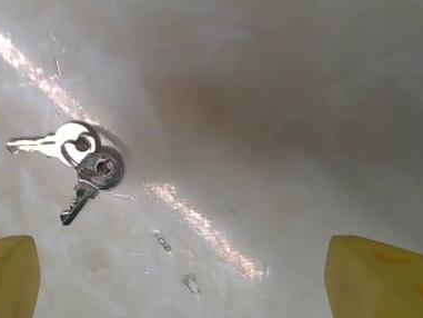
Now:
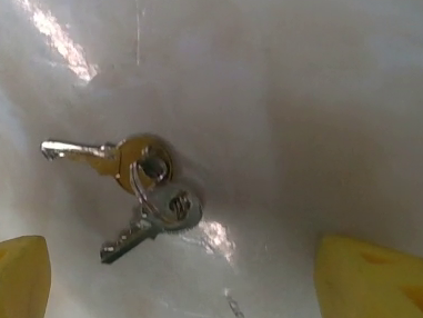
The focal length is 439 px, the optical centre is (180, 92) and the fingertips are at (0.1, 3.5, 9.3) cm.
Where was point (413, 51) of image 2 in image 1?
[226, 30]
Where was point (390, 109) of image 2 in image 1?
[223, 71]
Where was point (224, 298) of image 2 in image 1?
[154, 237]
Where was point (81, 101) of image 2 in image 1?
[29, 108]
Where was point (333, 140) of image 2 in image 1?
[193, 100]
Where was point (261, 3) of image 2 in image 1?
[125, 18]
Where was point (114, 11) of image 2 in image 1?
[38, 42]
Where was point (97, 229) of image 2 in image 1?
[56, 202]
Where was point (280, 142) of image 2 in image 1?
[160, 109]
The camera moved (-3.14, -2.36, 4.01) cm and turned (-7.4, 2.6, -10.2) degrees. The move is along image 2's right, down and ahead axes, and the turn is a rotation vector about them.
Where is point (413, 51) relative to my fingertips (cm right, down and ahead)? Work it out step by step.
Match in image 1: (226, 30)
Lens distortion: small
Without the rotation = (226, 30) rotated by (7.4, -2.6, 10.2) degrees = (223, -21)
Disparity in x = 223 - 413 = -190 px
Pixels from centre = 223 - 180 = 43 px
Depth = (focal length * move right - pixels from centre * move ahead) / disparity = (439 * (-3.14) - 43 * 4.01) / (-190) = (-1378.46 - 172.43) / (-190) = -1550.89 / (-190) = 8.2 cm
Right of the camera = (x - centre x) * depth / focal length = (413 - 180) * 8.2 / 439 = 4.4 cm
Down from the camera = (y - centre y) * depth / focal length = (51 - 92) * 8.2 / 439 = -0.8 cm
Offset = (right, down, depth) - fingertips = (4.4, -0.8, 8.2) - (0.1, 3.5, 9.3) = (4.3, -4.3, -1.1) cm
Between the fingers? no
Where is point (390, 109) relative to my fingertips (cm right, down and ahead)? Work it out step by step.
Match in image 1: (223, 71)
Lens distortion: small
Without the rotation = (223, 71) rotated by (7.4, -2.6, 10.2) degrees = (212, 20)
Disparity in x = 212 - 390 = -178 px
Pixels from centre = 212 - 180 = 32 px
Depth = (focal length * move right - pixels from centre * move ahead) / disparity = (439 * (-3.14) - 32 * 4.01) / (-178) = (-1378.46 - 128.32) / (-178) = -1506.78 / (-178) = 8.5 cm
Right of the camera = (x - centre x) * depth / focal length = (390 - 180) * 8.5 / 439 = 4.1 cm
Down from the camera = (y - centre y) * depth / focal length = (109 - 92) * 8.5 / 439 = 0.3 cm
Offset = (right, down, depth) - fingertips = (4.1, 0.3, 8.5) - (0.1, 3.5, 9.3) = (4.0, -3.2, -0.8) cm
Between the fingers? no
